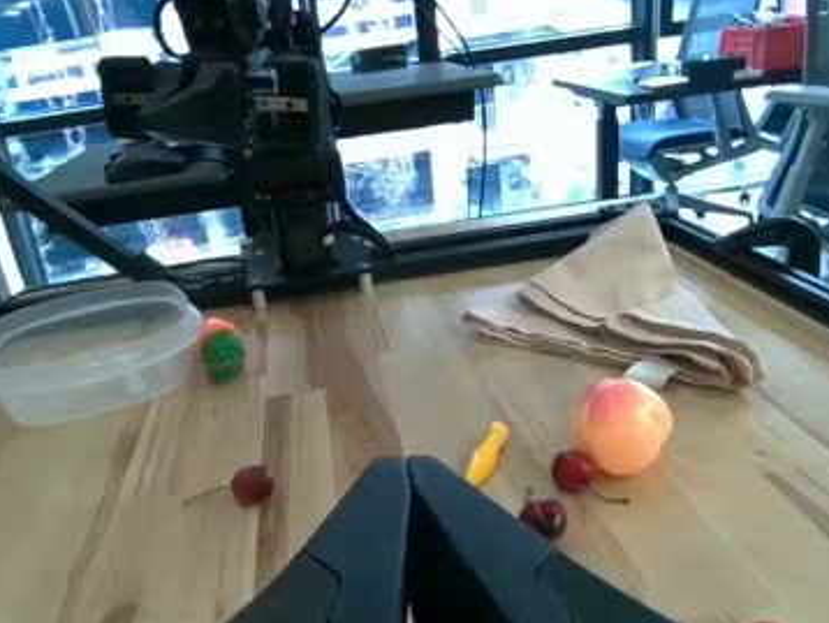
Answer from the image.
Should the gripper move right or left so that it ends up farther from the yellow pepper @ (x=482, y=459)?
Left.
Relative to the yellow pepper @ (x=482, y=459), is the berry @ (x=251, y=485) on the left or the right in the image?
Left.
